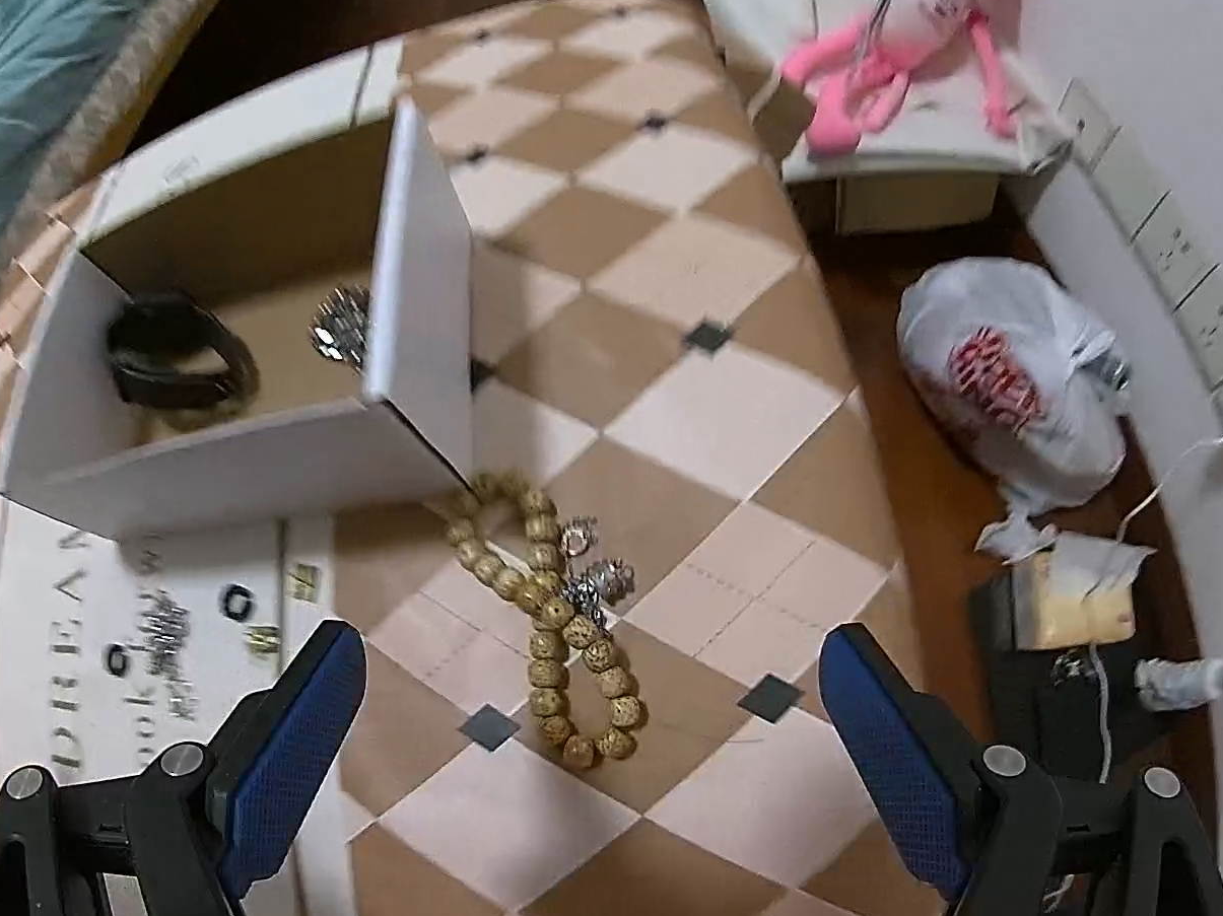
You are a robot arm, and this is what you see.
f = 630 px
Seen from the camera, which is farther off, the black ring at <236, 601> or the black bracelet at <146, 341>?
The black bracelet.

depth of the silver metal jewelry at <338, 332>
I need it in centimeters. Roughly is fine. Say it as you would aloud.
Twenty-three centimetres.

